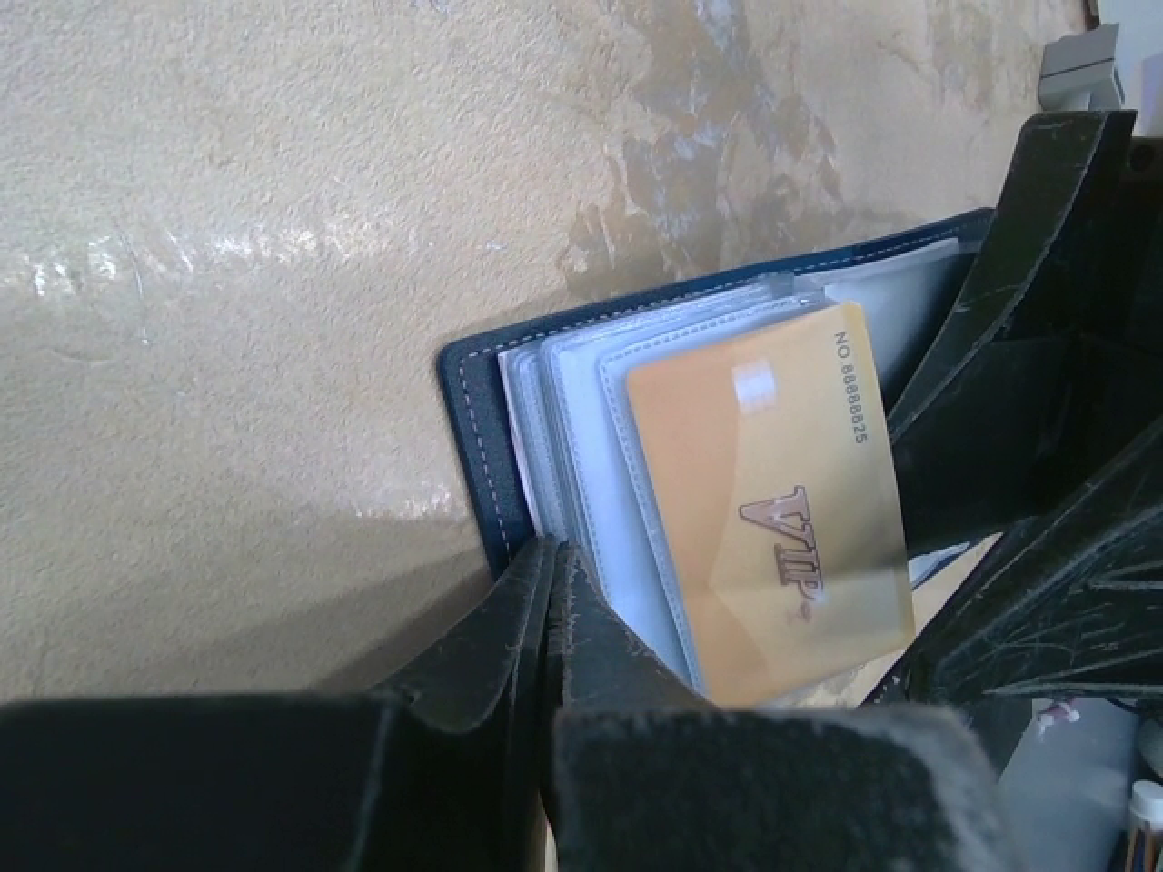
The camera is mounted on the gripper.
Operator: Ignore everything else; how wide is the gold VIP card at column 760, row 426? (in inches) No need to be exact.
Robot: 2 inches
